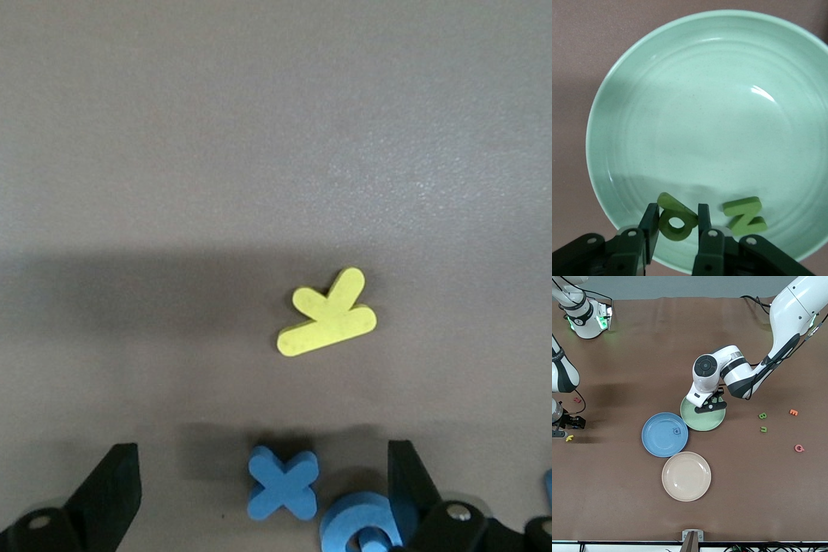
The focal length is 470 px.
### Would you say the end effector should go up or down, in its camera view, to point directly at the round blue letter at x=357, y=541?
down

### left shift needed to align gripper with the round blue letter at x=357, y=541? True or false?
false

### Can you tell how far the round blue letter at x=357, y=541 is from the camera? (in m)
0.168 meters

